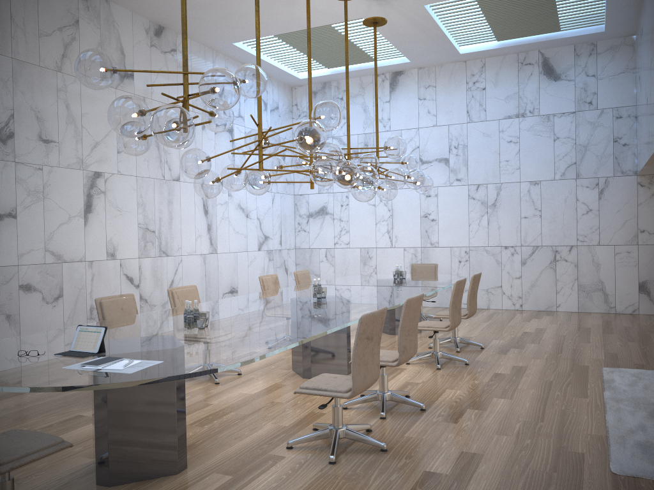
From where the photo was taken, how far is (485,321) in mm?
9772

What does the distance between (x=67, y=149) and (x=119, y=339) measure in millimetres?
4527

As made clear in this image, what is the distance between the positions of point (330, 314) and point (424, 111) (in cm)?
789

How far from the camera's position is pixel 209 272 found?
10.2m

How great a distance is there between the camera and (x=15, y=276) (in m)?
6.81

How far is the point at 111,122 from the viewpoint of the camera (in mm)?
3700

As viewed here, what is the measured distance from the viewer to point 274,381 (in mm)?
5995

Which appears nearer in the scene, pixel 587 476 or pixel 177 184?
pixel 587 476

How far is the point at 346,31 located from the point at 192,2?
2645mm

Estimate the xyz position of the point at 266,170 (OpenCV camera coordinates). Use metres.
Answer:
(-0.57, -0.71, 5.32)

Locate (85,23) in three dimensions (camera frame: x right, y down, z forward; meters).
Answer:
(-3.33, -3.05, 7.80)

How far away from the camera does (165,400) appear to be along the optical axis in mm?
3635

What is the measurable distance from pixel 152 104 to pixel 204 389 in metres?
5.16

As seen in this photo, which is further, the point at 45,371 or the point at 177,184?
the point at 177,184

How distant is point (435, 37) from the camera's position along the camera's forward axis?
999cm

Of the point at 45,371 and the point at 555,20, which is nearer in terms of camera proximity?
the point at 45,371

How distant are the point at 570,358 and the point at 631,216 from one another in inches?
184

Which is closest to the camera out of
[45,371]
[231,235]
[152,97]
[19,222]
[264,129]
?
[45,371]

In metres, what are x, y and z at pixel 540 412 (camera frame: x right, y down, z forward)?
(1.80, 1.41, 4.77)

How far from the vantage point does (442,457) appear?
3.86 meters

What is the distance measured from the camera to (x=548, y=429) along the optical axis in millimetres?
4351

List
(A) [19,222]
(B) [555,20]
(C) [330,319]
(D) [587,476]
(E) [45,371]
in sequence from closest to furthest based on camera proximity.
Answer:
1. (E) [45,371]
2. (D) [587,476]
3. (C) [330,319]
4. (A) [19,222]
5. (B) [555,20]

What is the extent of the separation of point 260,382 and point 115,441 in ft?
8.31
